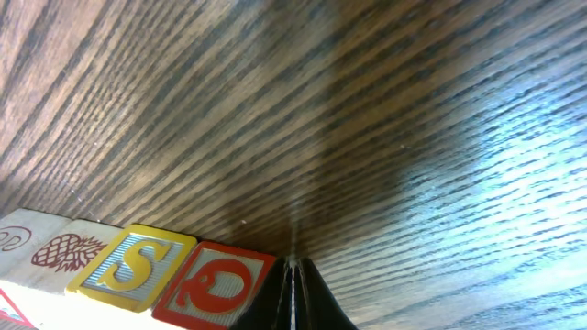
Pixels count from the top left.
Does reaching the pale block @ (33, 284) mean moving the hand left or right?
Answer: It's left for the pale block @ (33, 284).
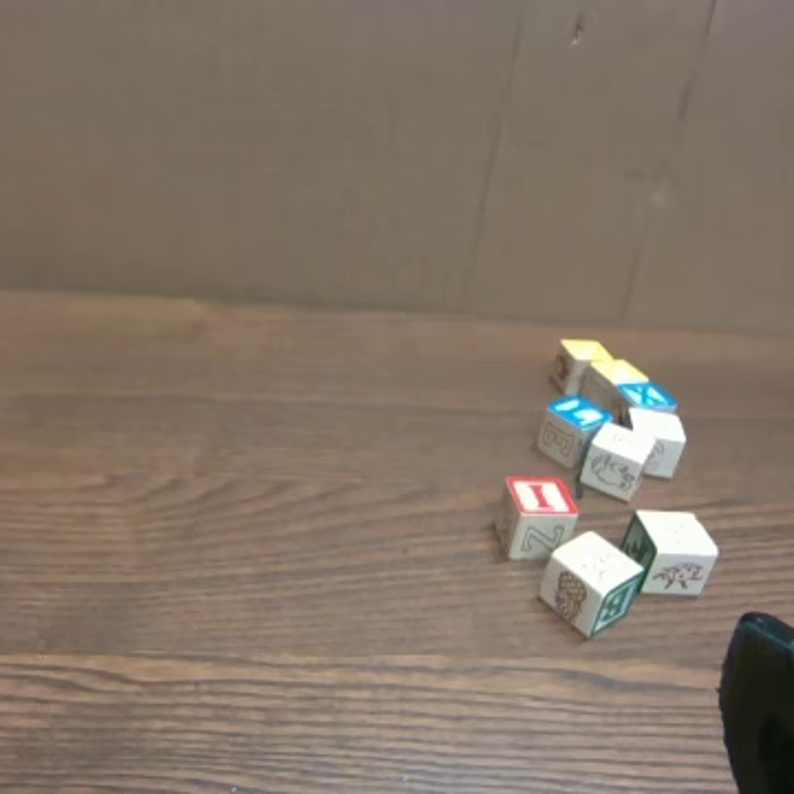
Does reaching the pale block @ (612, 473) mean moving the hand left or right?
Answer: It's right for the pale block @ (612, 473).
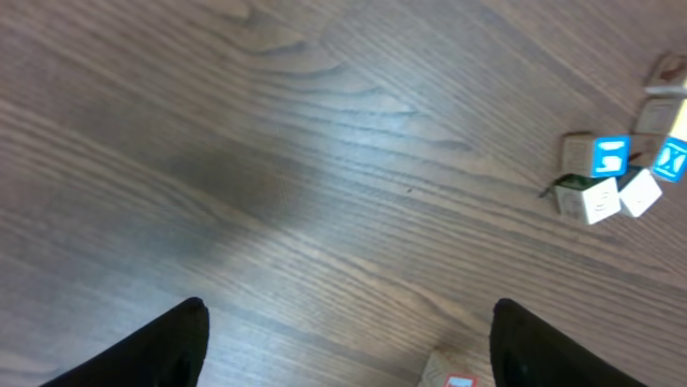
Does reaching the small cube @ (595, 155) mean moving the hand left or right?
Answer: It's right for the small cube @ (595, 155).
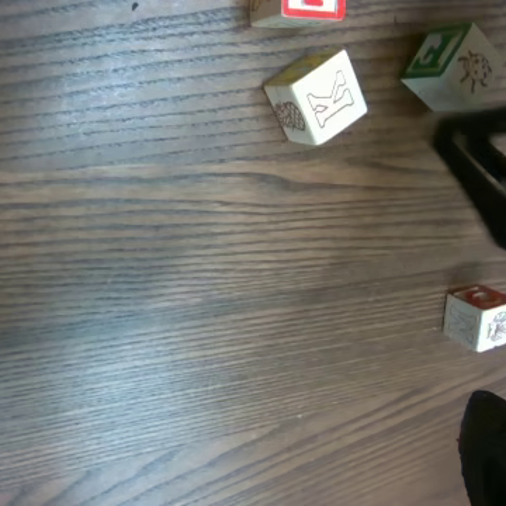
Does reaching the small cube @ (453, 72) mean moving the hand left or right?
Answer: It's right for the small cube @ (453, 72).
